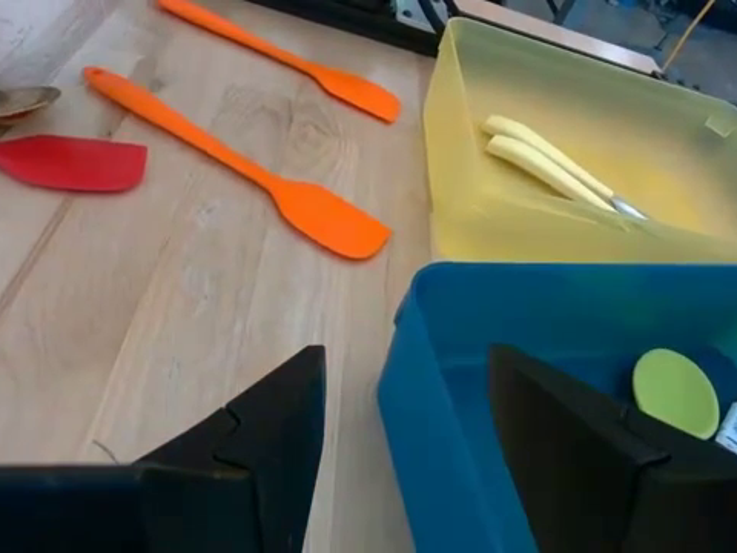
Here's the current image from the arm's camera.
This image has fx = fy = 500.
* **the surface at (596, 225) or the surface at (567, 169) in front:** the surface at (596, 225)
* **the surface at (496, 96) or the surface at (66, 226) in front:** the surface at (66, 226)
* **the surface at (731, 60) or the surface at (318, 117) in front:** the surface at (318, 117)
* **the surface at (464, 208) depth estimate:** 265 mm
